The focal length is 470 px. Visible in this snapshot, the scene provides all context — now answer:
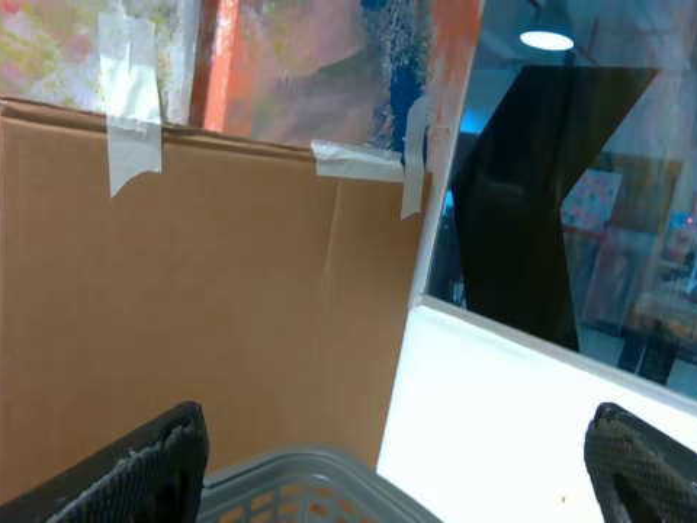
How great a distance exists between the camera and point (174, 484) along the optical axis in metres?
0.089

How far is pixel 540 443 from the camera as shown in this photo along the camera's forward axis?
70.3cm

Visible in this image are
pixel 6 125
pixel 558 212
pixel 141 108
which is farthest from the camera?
pixel 558 212

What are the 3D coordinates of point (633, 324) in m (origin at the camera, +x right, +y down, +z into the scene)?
(0.408, 0.091, 0.636)

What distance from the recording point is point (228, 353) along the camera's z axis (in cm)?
60.7

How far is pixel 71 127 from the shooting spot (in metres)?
0.429

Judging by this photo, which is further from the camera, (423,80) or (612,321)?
(423,80)

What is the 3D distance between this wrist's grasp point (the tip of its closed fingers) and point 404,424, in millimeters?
842

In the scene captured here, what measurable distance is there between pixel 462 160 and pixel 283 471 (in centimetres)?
58.2

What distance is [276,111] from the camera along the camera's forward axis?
57.1 cm

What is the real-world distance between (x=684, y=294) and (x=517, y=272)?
0.243 meters

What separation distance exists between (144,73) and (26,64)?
0.295 feet

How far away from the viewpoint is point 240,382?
0.633m

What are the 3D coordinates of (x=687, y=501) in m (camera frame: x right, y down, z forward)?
(0.046, 0.032, 0.059)

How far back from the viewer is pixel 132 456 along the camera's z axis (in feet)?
0.252

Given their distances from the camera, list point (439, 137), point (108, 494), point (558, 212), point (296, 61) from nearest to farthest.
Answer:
1. point (108, 494)
2. point (296, 61)
3. point (558, 212)
4. point (439, 137)

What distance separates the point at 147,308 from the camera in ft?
1.699

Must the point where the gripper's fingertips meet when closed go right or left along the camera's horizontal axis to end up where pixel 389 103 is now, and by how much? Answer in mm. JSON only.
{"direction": "right", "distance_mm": 54}

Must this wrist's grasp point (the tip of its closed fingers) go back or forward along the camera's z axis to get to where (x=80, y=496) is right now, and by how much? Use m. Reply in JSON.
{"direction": "back", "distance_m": 0.029}

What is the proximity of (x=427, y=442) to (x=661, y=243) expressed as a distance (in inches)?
20.24

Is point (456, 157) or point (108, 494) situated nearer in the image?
point (108, 494)

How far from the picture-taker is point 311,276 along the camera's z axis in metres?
0.672

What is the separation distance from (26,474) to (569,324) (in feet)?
2.284

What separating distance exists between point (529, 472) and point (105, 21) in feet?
2.583

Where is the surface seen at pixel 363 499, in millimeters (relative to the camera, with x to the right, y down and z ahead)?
(17, 250, 495)

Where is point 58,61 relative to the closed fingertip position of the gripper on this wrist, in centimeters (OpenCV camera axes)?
(-24.9, -20.1, 32.2)
